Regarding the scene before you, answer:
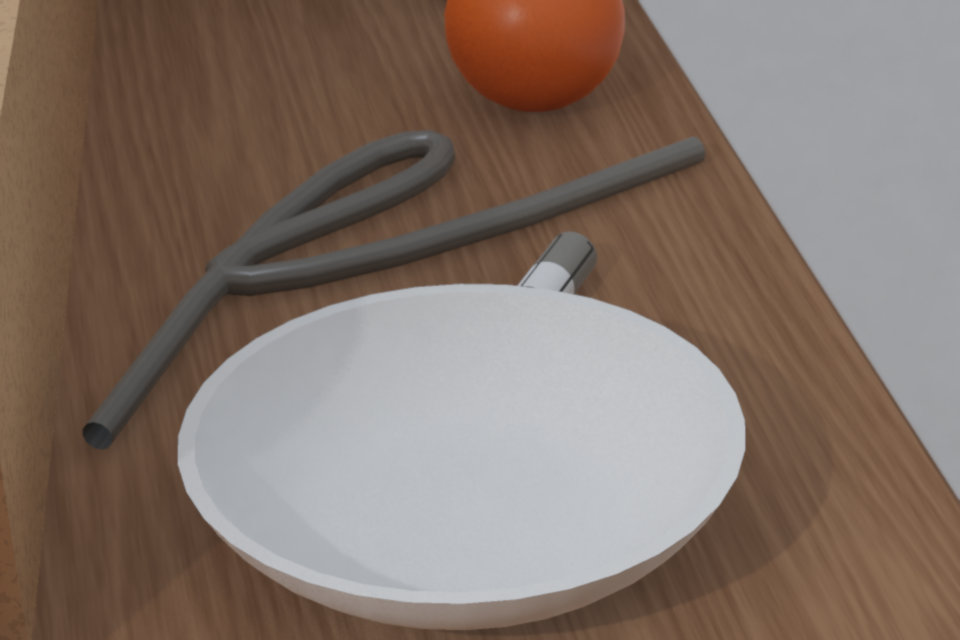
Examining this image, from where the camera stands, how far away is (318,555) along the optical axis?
1.471ft

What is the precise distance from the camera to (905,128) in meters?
2.12

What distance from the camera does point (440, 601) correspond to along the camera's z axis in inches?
16.00

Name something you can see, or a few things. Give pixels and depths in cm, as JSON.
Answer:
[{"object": "bowl", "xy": [461, 453], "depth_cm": 47.6}]

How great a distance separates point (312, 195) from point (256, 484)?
4.68 inches

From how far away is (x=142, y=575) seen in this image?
45.3 centimetres

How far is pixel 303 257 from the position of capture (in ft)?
1.80

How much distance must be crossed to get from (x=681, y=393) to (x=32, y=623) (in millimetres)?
125

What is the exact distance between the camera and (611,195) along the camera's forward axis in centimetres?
56.7

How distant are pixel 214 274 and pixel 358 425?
6.8cm

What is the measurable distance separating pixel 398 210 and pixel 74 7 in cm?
9.9

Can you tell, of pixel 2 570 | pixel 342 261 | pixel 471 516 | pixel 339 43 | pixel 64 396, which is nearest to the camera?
pixel 2 570

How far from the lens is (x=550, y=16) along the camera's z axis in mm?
578

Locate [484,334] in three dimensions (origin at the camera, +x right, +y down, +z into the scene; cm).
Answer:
(0.1, 0.3, 48.9)

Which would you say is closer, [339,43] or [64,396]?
[64,396]

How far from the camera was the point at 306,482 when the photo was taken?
467 millimetres

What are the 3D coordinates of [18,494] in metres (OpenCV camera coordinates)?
(-0.079, 0.030, 0.433)

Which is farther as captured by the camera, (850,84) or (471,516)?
(850,84)
